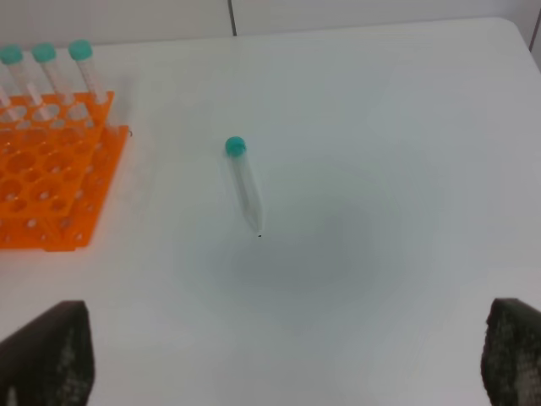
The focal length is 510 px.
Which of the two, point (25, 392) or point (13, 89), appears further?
point (13, 89)

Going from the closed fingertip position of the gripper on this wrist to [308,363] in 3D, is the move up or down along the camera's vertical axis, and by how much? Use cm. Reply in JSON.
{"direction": "down", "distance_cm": 8.9}

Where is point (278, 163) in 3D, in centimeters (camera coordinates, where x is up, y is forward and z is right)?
(4.4, 52.7, 1.0)

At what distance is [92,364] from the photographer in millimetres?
121

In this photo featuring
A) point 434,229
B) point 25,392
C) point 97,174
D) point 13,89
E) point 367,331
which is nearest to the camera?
point 25,392

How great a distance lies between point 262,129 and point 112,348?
0.28 meters

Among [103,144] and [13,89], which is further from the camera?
[13,89]

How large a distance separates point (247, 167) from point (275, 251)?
0.11 metres

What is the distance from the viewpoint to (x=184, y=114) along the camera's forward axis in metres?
0.59

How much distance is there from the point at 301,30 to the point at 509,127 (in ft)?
0.96

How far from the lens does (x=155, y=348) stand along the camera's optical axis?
16.04 inches

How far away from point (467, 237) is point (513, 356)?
14.24 inches

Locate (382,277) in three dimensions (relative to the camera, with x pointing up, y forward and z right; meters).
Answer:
(-0.060, 0.431, 0.096)

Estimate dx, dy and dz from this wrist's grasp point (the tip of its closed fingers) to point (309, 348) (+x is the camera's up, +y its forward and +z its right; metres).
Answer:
(-0.079, 0.276, 0.027)

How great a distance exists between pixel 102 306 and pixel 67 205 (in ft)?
0.30

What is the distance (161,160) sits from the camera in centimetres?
54.5

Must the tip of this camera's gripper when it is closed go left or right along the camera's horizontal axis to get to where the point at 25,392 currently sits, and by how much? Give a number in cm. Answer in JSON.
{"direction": "left", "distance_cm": 4.7}

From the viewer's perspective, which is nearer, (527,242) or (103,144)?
(527,242)

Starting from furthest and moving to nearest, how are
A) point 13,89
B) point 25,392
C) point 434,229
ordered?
point 13,89 > point 434,229 > point 25,392

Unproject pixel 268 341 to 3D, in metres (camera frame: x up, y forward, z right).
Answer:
(-0.106, 0.403, 0.000)

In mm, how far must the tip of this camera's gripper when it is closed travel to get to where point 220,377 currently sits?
289

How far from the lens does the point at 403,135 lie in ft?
1.76

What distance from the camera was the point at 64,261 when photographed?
0.47 m

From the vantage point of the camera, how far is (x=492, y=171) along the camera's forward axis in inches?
19.45

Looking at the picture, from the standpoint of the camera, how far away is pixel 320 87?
1.970 ft

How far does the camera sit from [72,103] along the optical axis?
50.6 centimetres

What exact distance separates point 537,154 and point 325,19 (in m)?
0.31
